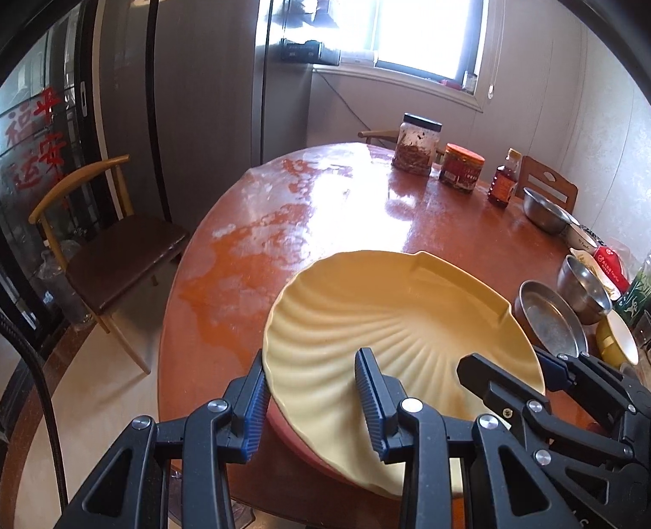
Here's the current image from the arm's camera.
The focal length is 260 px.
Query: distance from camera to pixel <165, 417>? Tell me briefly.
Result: Seen from the camera, pixel <165, 417> lies at a depth of 12.9 cm.
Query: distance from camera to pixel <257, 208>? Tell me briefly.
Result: In camera coordinates, pixel <257, 208> has a depth of 34.7 cm.
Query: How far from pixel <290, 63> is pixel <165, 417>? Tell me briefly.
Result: The 3D distance between pixel <165, 417> and pixel <290, 63> comes to 117.6 cm.
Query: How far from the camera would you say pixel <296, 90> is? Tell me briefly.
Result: The distance between the lens and pixel <296, 90> is 100.2 cm.
